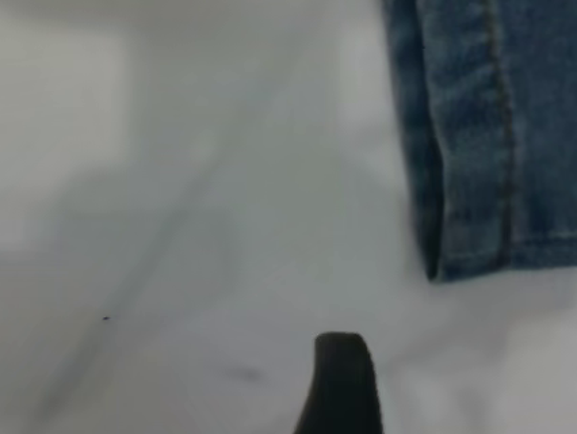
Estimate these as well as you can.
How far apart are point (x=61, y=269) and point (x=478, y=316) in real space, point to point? About 10.6 cm
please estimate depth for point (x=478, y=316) About 21.5 cm
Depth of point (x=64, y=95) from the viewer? About 19.6 cm
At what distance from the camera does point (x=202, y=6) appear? About 19.8 cm
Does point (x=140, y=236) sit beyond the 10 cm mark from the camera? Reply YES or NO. YES
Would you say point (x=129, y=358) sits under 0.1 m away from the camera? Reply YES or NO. NO
